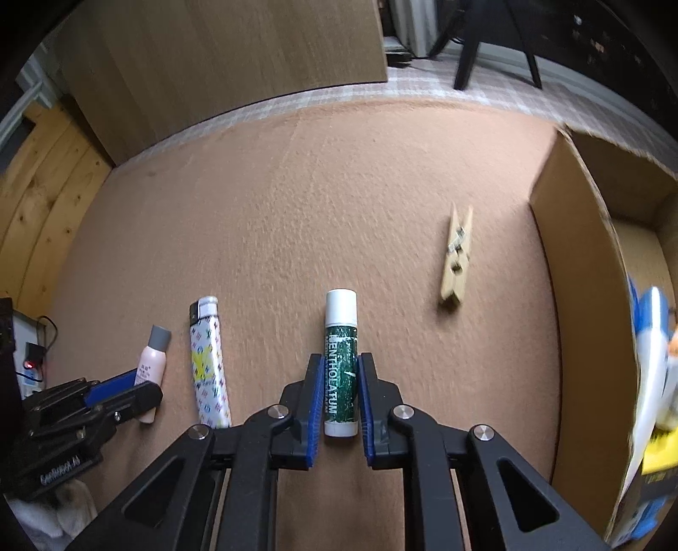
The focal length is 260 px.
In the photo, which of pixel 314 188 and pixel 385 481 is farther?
pixel 314 188

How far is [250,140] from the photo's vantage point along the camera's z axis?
21.6 centimetres

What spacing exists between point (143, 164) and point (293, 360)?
40.2 centimetres

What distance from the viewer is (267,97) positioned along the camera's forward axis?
9.83 inches

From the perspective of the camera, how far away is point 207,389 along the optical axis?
0.127 meters

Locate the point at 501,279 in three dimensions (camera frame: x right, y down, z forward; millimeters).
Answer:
(88, -7, 122)

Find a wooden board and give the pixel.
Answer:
(229, 55)

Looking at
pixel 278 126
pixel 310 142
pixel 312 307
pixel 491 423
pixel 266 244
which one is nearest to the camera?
pixel 491 423

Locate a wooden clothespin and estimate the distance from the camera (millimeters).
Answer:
(457, 259), 121 millimeters

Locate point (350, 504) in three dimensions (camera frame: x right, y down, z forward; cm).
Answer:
(0.5, 10.7, 10.1)

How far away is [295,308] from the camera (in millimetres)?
143

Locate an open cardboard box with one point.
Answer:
(581, 297)

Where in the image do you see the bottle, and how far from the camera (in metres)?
(151, 360), 0.137 metres

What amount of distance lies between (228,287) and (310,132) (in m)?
0.149

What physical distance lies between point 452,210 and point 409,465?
126mm

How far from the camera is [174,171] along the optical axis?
0.239 metres

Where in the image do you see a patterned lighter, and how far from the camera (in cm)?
(208, 360), 13.3 cm

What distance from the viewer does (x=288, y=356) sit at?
0.135 meters

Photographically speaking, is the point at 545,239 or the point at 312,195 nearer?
the point at 545,239

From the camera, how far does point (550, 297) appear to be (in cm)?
11.1

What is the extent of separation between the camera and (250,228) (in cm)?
17.2

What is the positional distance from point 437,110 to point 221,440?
265 mm
